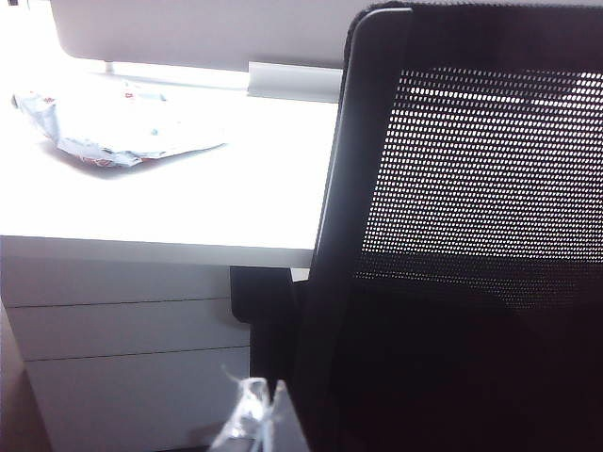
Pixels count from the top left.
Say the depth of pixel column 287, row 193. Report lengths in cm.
Roughly 55.1 cm from the viewpoint.
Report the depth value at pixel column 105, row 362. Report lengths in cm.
Depth: 87.4 cm.
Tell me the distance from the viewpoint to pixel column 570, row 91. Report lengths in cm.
That's 27.9 cm.
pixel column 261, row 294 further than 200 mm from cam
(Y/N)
Y
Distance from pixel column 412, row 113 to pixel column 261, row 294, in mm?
~323 mm
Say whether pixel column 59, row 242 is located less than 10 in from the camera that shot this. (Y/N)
N
